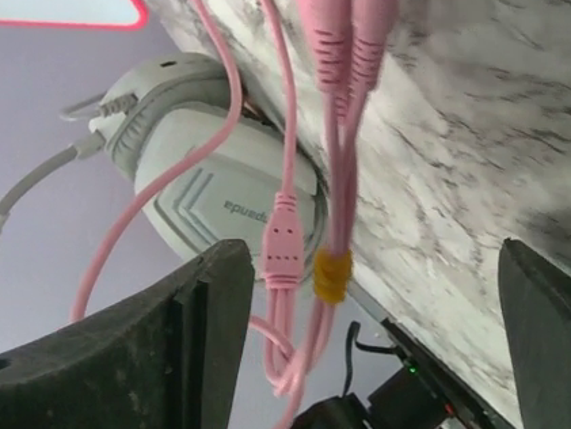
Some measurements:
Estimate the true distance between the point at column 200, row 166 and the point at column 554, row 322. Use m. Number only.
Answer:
0.265
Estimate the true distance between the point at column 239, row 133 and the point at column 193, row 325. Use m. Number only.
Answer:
0.240
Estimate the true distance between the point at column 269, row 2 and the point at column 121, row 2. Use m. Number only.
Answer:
0.270
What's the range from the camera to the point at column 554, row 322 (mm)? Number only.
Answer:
91
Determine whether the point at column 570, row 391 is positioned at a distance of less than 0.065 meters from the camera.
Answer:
no
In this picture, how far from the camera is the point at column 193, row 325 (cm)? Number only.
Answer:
11.1
